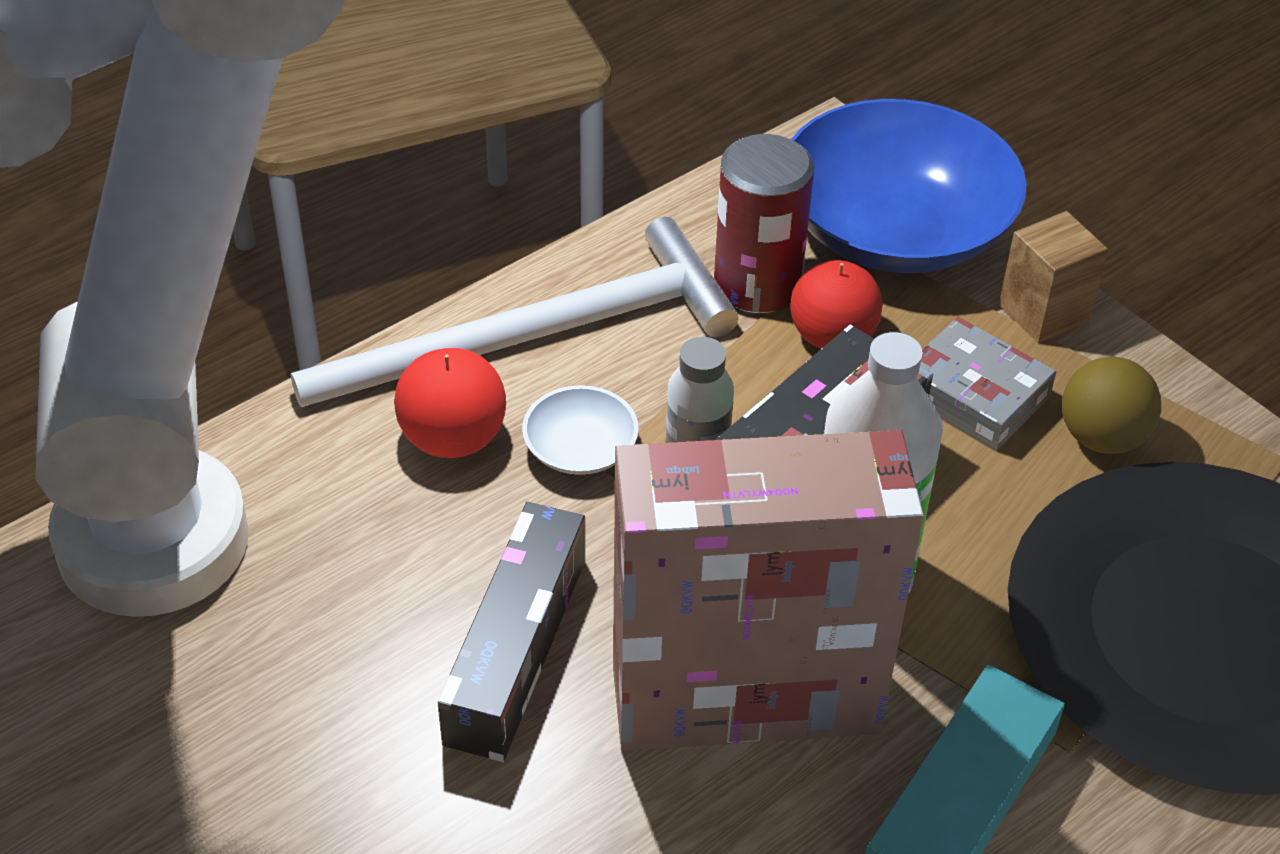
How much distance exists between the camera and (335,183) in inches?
111.34

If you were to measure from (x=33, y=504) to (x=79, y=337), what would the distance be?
4.507 ft

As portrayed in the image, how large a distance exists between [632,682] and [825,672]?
113 millimetres

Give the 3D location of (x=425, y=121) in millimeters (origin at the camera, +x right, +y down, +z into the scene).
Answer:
(-245, -349, 2200)

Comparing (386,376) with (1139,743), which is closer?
(1139,743)

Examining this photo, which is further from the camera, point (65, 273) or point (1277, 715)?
point (65, 273)

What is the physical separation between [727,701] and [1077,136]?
6.522 feet

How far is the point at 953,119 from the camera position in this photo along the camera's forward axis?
1508 mm

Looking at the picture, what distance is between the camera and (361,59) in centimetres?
227.6

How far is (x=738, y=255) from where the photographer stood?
4.548 feet

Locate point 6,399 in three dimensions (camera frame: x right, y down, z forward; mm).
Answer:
(-830, -36, 2524)

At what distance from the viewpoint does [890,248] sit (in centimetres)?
147.2

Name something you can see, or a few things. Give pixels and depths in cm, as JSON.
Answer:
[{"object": "box", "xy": [760, 586], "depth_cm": 105.9}]

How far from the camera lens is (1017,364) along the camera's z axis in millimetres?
1356

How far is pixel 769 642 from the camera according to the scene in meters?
1.099

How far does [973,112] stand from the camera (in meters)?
2.966

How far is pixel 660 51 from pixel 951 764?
2.095 metres

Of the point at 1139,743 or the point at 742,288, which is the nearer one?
the point at 1139,743
